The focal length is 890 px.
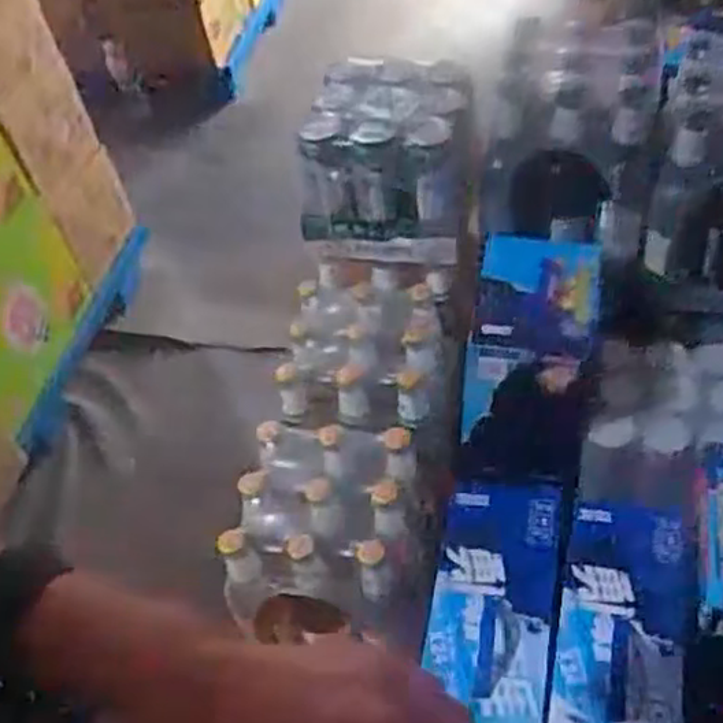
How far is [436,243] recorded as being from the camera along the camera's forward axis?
1.15 metres

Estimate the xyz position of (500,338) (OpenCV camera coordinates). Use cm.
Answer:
(16.0, -2.5, 102.0)

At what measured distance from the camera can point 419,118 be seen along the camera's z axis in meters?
1.09

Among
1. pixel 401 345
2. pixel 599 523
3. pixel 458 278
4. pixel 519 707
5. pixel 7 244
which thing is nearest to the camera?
pixel 519 707

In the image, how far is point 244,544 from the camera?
92.5 cm

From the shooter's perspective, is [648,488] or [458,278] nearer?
[648,488]

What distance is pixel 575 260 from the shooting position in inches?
43.58

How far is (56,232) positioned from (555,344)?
1441 mm

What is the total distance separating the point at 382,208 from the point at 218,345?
116.8 cm

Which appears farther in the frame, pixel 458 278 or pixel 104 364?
pixel 104 364

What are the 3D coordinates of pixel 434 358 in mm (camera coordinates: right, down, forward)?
(87, -3, 1057)

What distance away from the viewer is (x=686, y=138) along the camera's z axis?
104.1cm

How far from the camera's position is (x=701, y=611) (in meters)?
0.84

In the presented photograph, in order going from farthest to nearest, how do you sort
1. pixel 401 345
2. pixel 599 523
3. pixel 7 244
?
pixel 7 244 → pixel 401 345 → pixel 599 523

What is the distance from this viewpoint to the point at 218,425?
203.6cm

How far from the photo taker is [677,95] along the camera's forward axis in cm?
102.9

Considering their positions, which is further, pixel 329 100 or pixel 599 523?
pixel 329 100

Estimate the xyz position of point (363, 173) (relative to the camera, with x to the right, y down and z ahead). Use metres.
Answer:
(0.005, -0.224, 1.116)

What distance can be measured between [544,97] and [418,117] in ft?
0.49

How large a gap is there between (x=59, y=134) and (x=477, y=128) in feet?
4.42

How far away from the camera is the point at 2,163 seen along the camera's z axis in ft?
6.68

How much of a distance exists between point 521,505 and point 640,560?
0.14 m

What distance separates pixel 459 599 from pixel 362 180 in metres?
0.52
